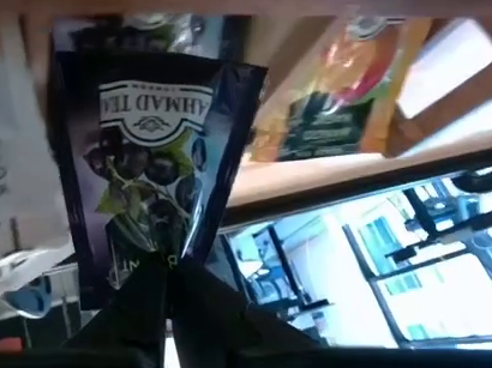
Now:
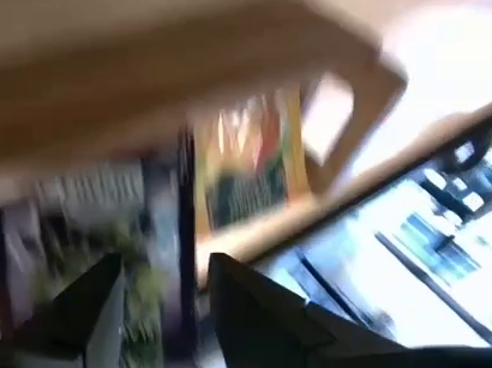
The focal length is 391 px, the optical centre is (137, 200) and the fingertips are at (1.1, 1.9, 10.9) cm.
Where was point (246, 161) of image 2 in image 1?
[346, 83]
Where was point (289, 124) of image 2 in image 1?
[403, 55]
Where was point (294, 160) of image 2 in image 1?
[387, 105]
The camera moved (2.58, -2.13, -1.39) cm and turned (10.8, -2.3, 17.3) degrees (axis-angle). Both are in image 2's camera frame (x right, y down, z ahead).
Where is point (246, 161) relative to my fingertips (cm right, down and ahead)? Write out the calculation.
Match in image 1: (346, 83)
Lens distortion: small
Corrected for the turn = (346, 83) rotated by (-10.8, 2.3, -17.3) degrees = (323, 101)
Disparity in x = 323 - 246 = 77 px
Pixels from centre = 323 - 137 = 186 px
Depth = (focal length * move right - pixels from centre * move ahead) / disparity = (391 * 2.58 - 186 * (-1.39)) / 77 = (1008.78 - (-258.54)) / 77 = 1267.32 / 77 = 16.5 cm
Right of the camera = (x - centre x) * depth / focal length = (246 - 137) * 16.5 / 391 = 4.6 cm
Down from the camera = (y - centre y) * depth / focal length = (161 - 200) * 16.5 / 391 = -1.6 cm
From the fingertips = (right, down, depth) - fingertips = (4.6, -1.6, 16.5) - (1.1, 1.9, 10.9) = (3.5, -3.5, 5.6) cm
Between the fingers? no
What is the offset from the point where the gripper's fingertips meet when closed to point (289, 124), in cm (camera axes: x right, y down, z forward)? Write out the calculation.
Match in image 1: (403, 55)
Lens distortion: small
Corrected for the turn = (403, 55) rotated by (-10.8, 2.3, -17.3) degrees = (365, 61)
Disparity in x = 365 - 289 = 76 px
Pixels from centre = 365 - 137 = 228 px
Depth = (focal length * move right - pixels from centre * move ahead) / disparity = (391 * 2.58 - 228 * (-1.39)) / 76 = (1008.78 - (-316.92)) / 76 = 1325.7 / 76 = 17.4 cm
Right of the camera = (x - centre x) * depth / focal length = (289 - 137) * 17.4 / 391 = 6.8 cm
Down from the camera = (y - centre y) * depth / focal length = (124 - 200) * 17.4 / 391 = -3.4 cm
From the fingertips = (right, down, depth) - fingertips = (6.8, -3.4, 17.4) - (1.1, 1.9, 10.9) = (5.7, -5.3, 6.5) cm
Between the fingers? no
